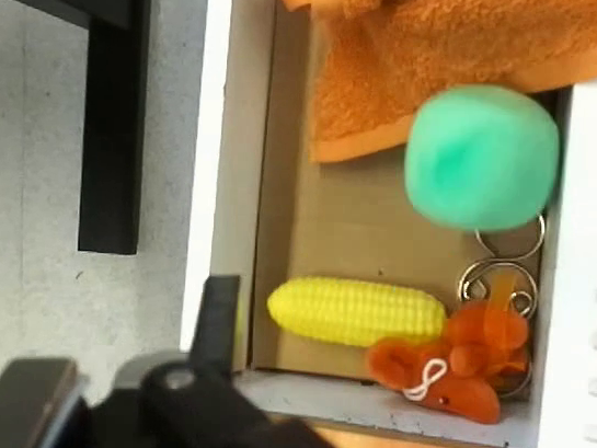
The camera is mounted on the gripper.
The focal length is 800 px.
Report the depth value at pixel 243,369.
A. 1290 mm
B. 884 mm
C. 606 mm
D. 416 mm
=> D
Verify: the sink at 234,167 has smaller depth from the camera than pixel 159,347.
A. No
B. Yes
=> B
What's the depth to the orange toy at 455,375?
A. 723 mm
B. 359 mm
C. 179 mm
=> B
what is distance between the sink at 234,167 and the orange toy at 455,375
A. 89 mm
B. 140 mm
=> B
How far is pixel 79,7 from me, looking through this camera?
A. 2819 mm
B. 838 mm
C. 1255 mm
D. 1881 mm
=> B
What's the z-distance of pixel 103,242 from the camera?
A. 2770 mm
B. 4677 mm
C. 972 mm
D. 1641 mm
=> C
